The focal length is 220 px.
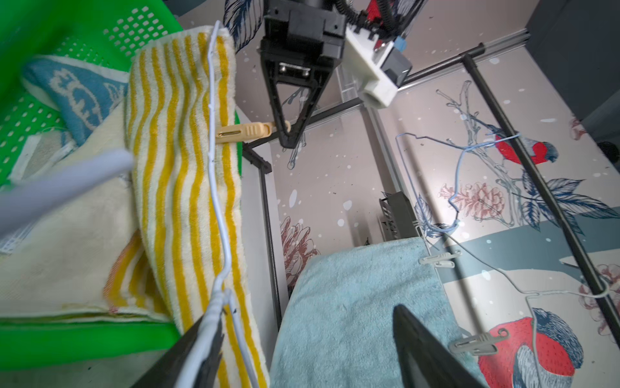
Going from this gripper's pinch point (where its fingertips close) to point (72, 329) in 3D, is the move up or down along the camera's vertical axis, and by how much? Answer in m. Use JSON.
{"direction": "down", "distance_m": 0.030}

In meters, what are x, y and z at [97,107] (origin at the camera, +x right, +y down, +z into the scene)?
(-0.233, -0.087, 0.240)

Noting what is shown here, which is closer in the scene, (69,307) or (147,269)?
(69,307)

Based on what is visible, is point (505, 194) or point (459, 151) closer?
point (505, 194)

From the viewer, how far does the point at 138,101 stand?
0.250 m

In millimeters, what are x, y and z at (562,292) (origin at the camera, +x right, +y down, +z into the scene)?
(617, 228, 525)

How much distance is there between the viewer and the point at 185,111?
23.5 centimetres

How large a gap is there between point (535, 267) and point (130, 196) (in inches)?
33.89

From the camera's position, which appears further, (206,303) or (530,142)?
(530,142)

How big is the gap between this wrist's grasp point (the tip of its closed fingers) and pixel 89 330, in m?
0.153

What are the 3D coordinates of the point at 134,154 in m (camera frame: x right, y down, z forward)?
(-0.185, -0.037, 0.231)

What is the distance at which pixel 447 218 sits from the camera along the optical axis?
0.650 meters

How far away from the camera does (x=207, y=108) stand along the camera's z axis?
223mm

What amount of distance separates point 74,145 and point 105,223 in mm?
80

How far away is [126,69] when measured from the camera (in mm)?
314

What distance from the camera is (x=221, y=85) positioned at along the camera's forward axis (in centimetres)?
23.1

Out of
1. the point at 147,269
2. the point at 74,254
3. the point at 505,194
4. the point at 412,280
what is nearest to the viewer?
the point at 74,254

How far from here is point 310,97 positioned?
0.207 m

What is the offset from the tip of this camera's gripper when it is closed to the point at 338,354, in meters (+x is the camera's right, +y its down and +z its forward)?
(0.052, 0.208, 0.276)

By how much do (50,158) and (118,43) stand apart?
19.1 centimetres

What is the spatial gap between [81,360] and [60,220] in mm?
116

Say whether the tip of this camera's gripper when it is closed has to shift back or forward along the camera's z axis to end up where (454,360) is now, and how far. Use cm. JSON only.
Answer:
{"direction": "back", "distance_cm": 3.0}

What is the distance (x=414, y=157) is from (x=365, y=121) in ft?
0.721

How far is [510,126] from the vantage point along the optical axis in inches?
16.47

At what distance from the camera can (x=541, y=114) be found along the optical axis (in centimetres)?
65.8

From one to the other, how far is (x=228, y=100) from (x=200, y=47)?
0.062 metres

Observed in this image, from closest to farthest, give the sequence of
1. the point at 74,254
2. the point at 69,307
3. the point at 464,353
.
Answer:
the point at 69,307 < the point at 74,254 < the point at 464,353
